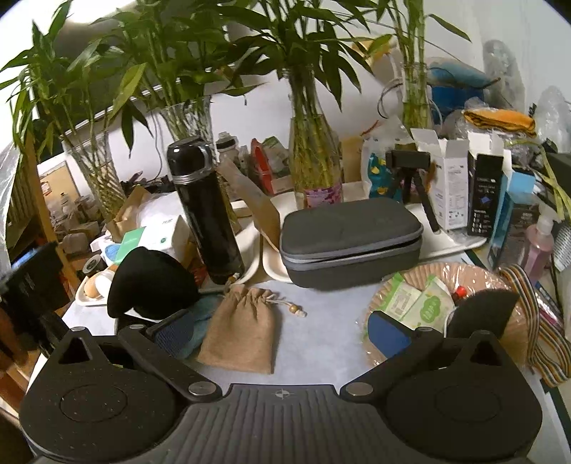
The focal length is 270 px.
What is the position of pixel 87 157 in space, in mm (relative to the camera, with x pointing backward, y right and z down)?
(-446, -427, -198)

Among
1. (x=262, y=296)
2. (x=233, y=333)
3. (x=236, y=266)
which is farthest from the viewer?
(x=236, y=266)

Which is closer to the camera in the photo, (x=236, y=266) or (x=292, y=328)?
(x=292, y=328)

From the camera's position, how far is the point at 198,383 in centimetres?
5.8

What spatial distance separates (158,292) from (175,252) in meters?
0.123

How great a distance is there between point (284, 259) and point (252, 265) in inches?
3.95

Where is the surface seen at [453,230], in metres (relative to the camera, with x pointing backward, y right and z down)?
(-0.422, 0.318, -0.032)

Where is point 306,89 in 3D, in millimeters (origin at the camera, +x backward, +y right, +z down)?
(-426, 44, -289)

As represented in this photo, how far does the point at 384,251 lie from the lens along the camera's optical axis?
1.101ft

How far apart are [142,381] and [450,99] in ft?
3.382

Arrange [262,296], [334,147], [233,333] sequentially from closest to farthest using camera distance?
[233,333] < [262,296] < [334,147]

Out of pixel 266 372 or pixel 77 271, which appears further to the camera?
pixel 77 271

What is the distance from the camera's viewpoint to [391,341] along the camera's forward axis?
10.3 centimetres

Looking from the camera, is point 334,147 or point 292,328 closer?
point 292,328

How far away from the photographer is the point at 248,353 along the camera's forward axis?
0.315 m

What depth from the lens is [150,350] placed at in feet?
0.231

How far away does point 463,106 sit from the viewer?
0.685 metres

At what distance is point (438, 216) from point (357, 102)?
636 mm

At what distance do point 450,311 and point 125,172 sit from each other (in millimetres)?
1238

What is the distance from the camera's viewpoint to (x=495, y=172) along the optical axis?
31.2 centimetres

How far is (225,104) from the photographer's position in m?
0.880

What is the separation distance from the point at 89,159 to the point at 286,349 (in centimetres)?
55.2

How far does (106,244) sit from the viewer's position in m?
0.562
